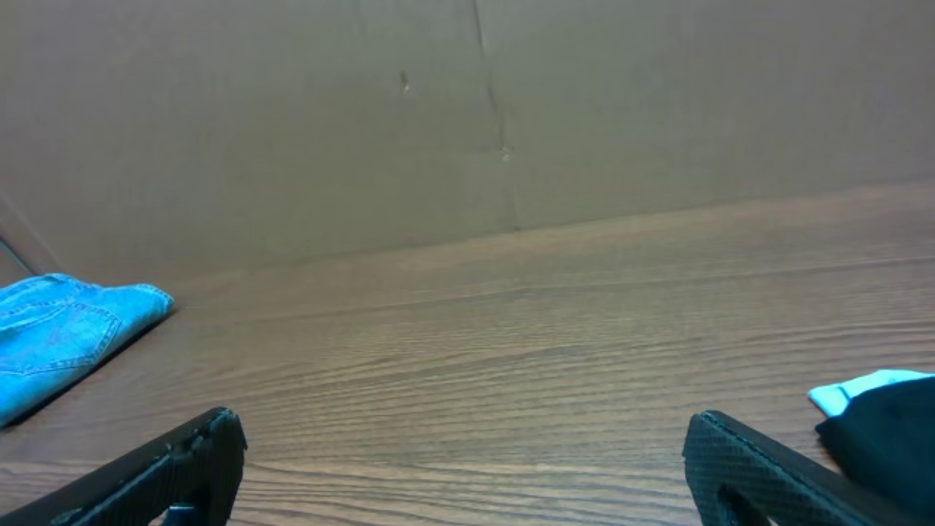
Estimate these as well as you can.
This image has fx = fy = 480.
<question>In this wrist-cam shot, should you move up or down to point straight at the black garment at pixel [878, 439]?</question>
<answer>down</answer>
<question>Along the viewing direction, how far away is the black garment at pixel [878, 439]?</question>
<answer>237 millimetres</answer>
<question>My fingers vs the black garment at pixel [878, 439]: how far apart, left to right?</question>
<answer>right: 209 millimetres</answer>
